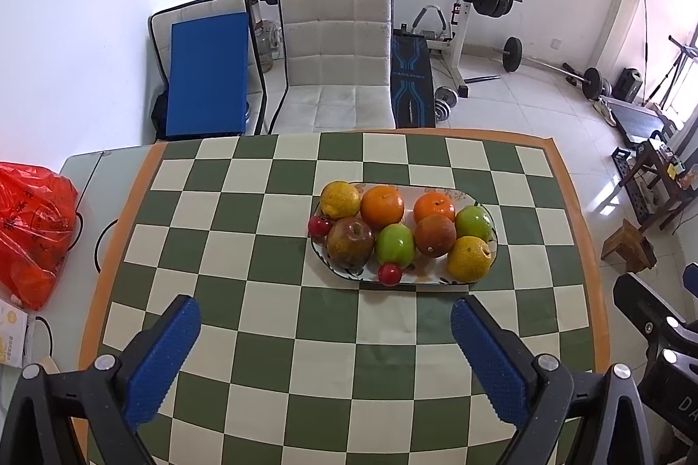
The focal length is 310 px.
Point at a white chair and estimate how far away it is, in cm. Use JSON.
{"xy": [337, 63], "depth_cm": 106.8}
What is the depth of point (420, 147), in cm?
54.3
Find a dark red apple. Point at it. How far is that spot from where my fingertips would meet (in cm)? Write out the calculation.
Where the fingertips would meet: pixel (323, 286), depth ≈ 13.1 cm
Dark red apple: pixel (350, 243), depth ≈ 37.9 cm
Ahead = object depth - fingertip depth = 37.9 - 13.1 = 24.8 cm
Right of the fingertips ≈ 3.3 cm
Down from the fingertips ≈ 1.1 cm
Distance = √(ahead² + right² + down²) = √(24.8² + 3.3² + 1.1²) = 25.0 cm
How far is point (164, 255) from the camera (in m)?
0.45
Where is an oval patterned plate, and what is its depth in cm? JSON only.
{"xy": [422, 279], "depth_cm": 39.2}
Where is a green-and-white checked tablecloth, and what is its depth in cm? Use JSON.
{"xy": [272, 348], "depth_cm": 37.3}
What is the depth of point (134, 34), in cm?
82.5
